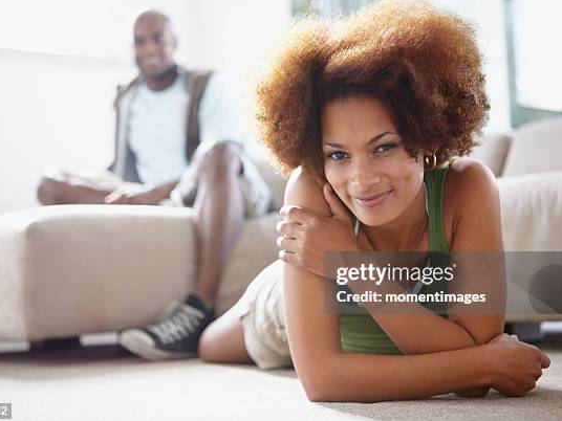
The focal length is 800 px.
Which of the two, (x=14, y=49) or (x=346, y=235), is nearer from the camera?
(x=346, y=235)

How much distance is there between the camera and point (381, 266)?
4.32 ft

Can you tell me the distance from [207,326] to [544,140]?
1318 millimetres

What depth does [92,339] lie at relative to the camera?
120 inches

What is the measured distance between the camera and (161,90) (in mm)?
2935

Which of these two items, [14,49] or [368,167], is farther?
[14,49]

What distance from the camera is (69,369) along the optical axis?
2054mm

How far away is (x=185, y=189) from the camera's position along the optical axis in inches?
100.0

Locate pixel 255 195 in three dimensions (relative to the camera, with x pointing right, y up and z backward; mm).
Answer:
(-81, 48, -2528)

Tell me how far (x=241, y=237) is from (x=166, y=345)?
477 mm

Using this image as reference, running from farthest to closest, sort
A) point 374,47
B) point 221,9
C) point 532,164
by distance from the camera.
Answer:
point 221,9, point 532,164, point 374,47

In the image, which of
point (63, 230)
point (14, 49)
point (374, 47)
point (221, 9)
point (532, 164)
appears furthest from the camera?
point (221, 9)

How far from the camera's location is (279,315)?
67.8 inches

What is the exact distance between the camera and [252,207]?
2.52 metres

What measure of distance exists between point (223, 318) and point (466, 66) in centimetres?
101

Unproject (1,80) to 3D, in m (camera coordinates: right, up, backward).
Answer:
(-1.27, 0.59, -3.64)

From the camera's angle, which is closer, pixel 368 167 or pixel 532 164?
pixel 368 167

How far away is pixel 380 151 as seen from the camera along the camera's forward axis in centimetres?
121

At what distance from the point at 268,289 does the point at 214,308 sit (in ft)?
1.87

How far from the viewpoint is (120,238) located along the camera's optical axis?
226cm

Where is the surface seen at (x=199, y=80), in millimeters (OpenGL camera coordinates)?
(-284, 456, -2806)

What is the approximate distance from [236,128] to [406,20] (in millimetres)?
1580

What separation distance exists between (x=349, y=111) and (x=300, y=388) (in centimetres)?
56
